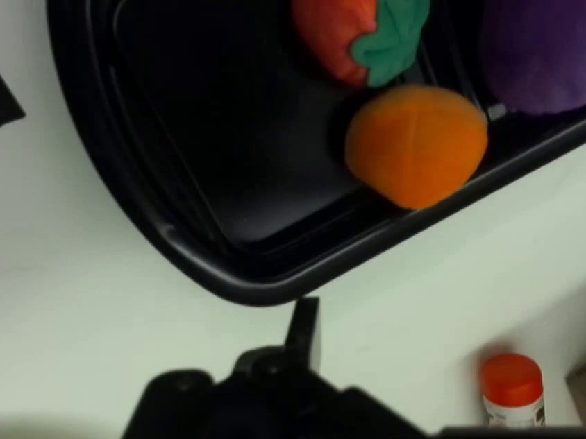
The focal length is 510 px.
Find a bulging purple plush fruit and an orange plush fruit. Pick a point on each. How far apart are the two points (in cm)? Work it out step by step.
Bulging purple plush fruit: at (563, 46), depth ~ 19.6 cm
Orange plush fruit: at (418, 130), depth ~ 20.3 cm
Offset across the image ~ 6.3 cm
Depth offset = 20.3 - 19.6 = 0.7 cm
Total distance = sqrt(offset across the image**2 + depth offset**2) = sqrt(6.3**2 + 0.7**2) = 6.3 cm
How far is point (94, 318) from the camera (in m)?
0.232
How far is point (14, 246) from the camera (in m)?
0.215
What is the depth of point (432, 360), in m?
0.290
